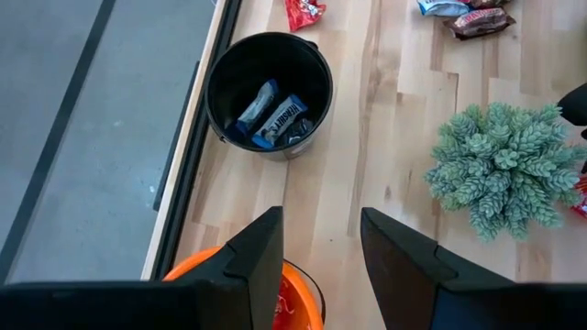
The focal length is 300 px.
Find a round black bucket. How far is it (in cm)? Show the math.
Position in the image: (273, 55)
Endpoints: (248, 149), (290, 35)
Apparent size = sqrt((290 - 248)^2 + (149 - 35)^2) = 121 px
True size: about 16.2 cm
Distance from the camera = focal length * true size / apparent size = 300 * 16.2 / 121 = 40.2 cm
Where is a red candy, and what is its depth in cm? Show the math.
Position in the image: (304, 16)
Endpoints: (288, 16), (320, 16)
Apparent size = 320 - 288 = 32 px
True size: about 5.3 cm
Distance from the camera = focal length * true size / apparent size = 300 * 5.3 / 32 = 49.7 cm
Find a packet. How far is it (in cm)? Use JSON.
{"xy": [292, 106], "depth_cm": 42.5}
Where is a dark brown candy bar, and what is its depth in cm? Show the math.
Position in the image: (483, 22)
Endpoints: (451, 30), (509, 15)
Apparent size = sqrt((509 - 451)^2 + (30 - 15)^2) = 60 px
True size: about 8.8 cm
Distance from the camera = focal length * true size / apparent size = 300 * 8.8 / 60 = 44.0 cm
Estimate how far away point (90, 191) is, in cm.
134.5
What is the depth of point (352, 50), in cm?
46.7
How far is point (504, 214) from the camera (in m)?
0.304
